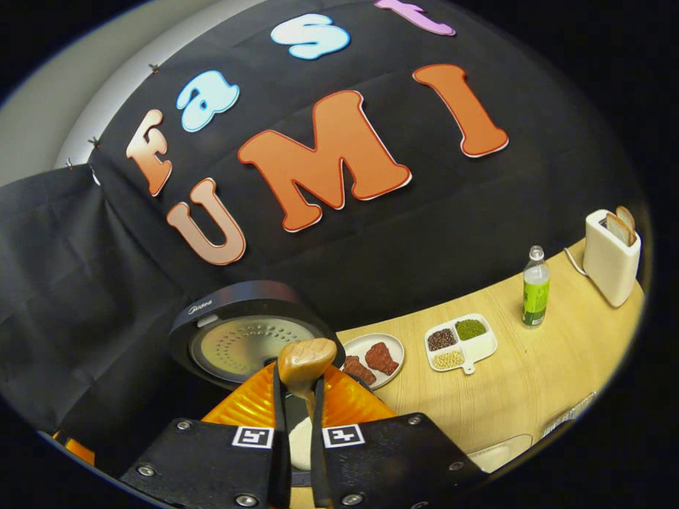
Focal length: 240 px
Operator: Is the wooden spoon @ (305,360) or is point (383,255) the farther one from the camera? Return JSON.
Robot: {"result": "point (383,255)"}
Operator: Find the distance between point (136,264) and the camera. Answer in cm. Return JSON.
Robot: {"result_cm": 72.5}
Operator: Point (479,195): more than 100 cm from the lens or not? Return JSON.
Robot: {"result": false}
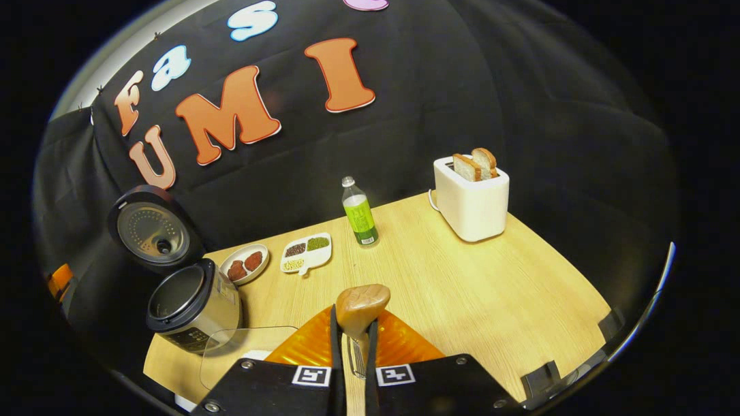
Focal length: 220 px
Operator: Is the wooden spoon @ (362,303) or is the small plate @ (244,263) the farther one from the camera? Return JSON.
Robot: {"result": "small plate"}
Operator: Find the distance between the green bottle @ (359,216) and the camera. Answer in cm. Return JSON.
Robot: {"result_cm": 52.7}
Operator: Point (223,135): more than 40 cm from the lens or not? Return JSON.
Robot: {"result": true}
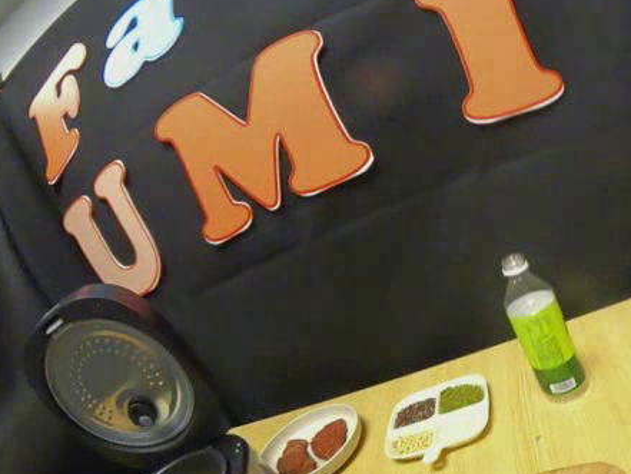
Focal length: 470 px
Operator: Is point (321,235) or is the green bottle @ (543,328) the farther one from the camera? Return JSON.
Robot: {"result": "point (321,235)"}
Operator: Find the distance between point (467,467) and the camera. Answer in cm. Return JSON.
Robot: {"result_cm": 44.7}
Operator: Point (623,407): more than 30 cm from the lens or not? Return JSON.
Robot: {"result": true}
